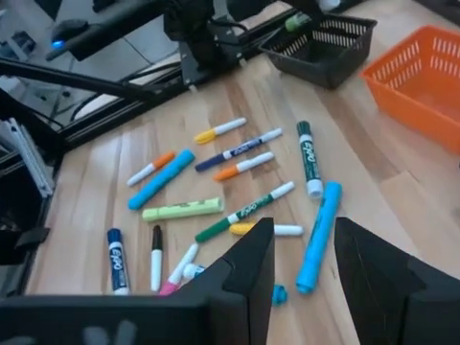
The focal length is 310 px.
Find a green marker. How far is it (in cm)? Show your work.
Location: (208, 234)
Opposite edges: (196, 241), (293, 183)
Size in pixels = sqrt((293 - 196)^2 + (241 - 183)^2) = 113 px
Real size: about 13.6 cm
Depth = focal length * real size / size in pixels = 310 * 13.6 / 113 = 37.3 cm
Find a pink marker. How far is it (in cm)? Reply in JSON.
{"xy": [187, 262], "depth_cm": 36.2}
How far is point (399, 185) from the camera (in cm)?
33.3
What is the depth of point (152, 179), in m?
0.457
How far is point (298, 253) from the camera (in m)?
0.328
